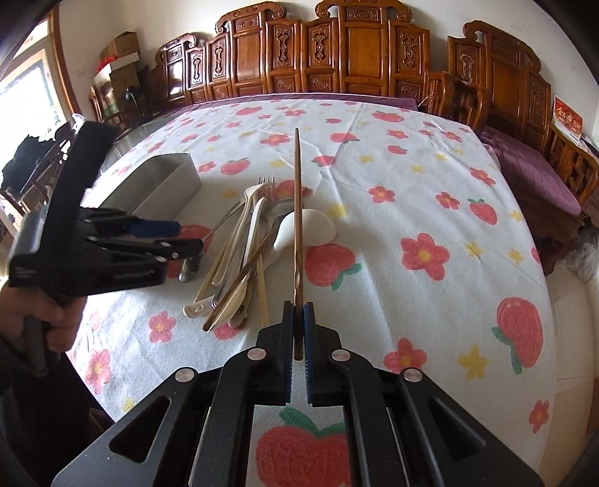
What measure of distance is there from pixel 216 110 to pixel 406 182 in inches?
26.35

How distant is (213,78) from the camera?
1178 mm

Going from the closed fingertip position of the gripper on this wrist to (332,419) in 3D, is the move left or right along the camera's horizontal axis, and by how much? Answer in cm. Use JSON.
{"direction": "right", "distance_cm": 2.3}

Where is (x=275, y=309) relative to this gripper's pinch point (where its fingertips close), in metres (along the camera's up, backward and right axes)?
(-0.011, -0.060, -0.020)

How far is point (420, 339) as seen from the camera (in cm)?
15.7

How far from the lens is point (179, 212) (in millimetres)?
290

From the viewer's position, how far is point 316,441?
12.0cm

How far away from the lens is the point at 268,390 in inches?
2.61

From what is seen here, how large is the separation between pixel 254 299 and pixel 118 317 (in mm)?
165

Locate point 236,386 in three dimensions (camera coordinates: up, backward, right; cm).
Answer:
(-4.2, -6.2, -2.0)

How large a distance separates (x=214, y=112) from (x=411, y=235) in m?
0.718

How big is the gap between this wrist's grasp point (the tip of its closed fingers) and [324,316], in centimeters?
5.7

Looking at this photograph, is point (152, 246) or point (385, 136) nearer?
point (152, 246)

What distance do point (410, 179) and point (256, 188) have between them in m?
0.209

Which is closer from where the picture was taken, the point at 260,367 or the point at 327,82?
the point at 260,367

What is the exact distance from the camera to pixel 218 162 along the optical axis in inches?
14.44

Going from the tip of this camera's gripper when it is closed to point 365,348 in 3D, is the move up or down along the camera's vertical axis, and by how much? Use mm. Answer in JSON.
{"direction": "down", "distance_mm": 36}

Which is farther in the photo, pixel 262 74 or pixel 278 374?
pixel 262 74

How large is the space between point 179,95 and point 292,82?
3.199ft

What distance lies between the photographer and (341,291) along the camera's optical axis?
7.60 inches

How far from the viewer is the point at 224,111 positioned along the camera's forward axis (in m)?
0.613

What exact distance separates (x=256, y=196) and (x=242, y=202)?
4.1cm

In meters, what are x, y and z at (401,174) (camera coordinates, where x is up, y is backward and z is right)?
(0.113, -0.294, 0.149)

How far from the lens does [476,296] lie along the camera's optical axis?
170 millimetres

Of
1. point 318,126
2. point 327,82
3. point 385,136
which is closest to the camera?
point 385,136

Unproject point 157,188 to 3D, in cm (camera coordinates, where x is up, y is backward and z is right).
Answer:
(7.9, -24.1, -17.5)

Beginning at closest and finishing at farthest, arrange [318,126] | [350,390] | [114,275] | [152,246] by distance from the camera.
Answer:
1. [350,390]
2. [114,275]
3. [152,246]
4. [318,126]
